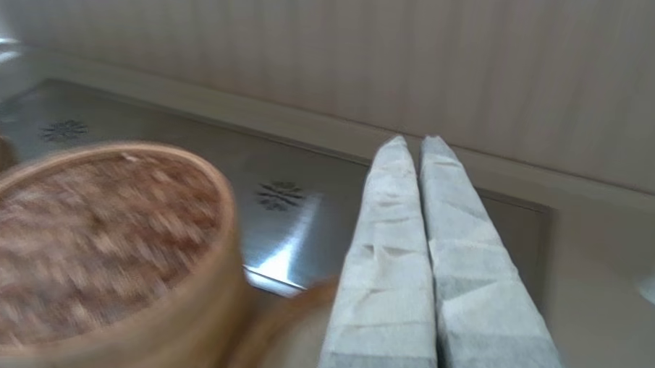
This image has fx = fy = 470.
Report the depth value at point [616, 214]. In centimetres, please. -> 77.6 centimetres.
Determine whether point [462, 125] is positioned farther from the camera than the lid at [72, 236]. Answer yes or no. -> Yes.
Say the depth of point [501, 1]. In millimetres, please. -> 671 millimetres.
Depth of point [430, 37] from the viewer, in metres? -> 0.760 metres.
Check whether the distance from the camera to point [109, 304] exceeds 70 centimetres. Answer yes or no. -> No.
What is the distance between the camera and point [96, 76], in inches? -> 46.1 inches.
